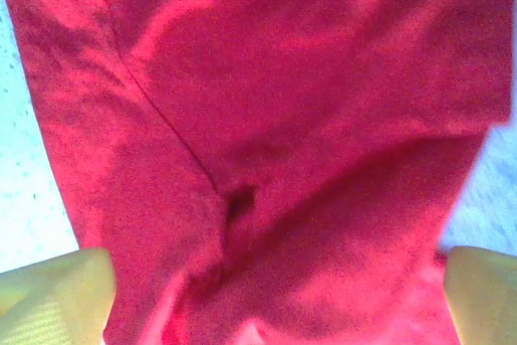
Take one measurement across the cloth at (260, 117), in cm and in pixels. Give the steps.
Physical size ≈ 23.1 cm
Edge pixels: (37, 117), (508, 117)
Apparent size = 508 − 37 = 471 px
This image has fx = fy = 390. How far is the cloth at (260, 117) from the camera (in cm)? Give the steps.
Distance from the camera = focal length × physical size / apparent size = 390 × 23.1 / 471 = 19.1 cm
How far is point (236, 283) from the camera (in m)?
0.186
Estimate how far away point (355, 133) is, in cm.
18.0
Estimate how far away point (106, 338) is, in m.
0.230
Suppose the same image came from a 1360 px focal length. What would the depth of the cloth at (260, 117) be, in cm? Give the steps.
Distance from the camera = focal length × physical size / apparent size = 1360 × 23.1 / 471 = 66.7 cm
